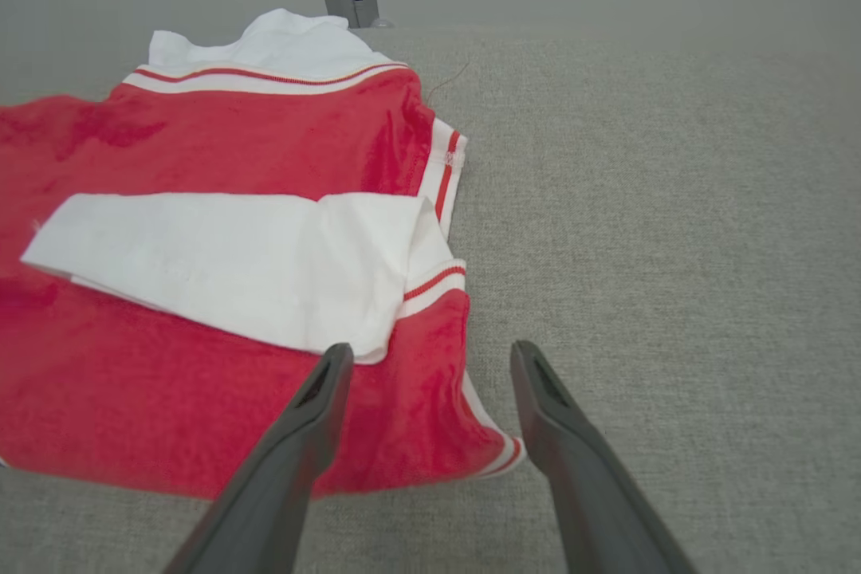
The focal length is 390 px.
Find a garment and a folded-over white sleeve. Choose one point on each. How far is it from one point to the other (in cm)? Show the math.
Garment: pixel (77, 383), depth ≈ 13.1 cm
Folded-over white sleeve: pixel (283, 268), depth ≈ 13.6 cm
Gap across the image ≈ 8.1 cm
Depth gap = 13.6 - 13.1 = 0.5 cm
Straight-line distance = √(gap across the image² + depth gap²) = √(8.1² + 0.5²) = 8.1 cm
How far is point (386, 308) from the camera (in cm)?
12.8
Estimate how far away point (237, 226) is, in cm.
14.2
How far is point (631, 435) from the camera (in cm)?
12.6
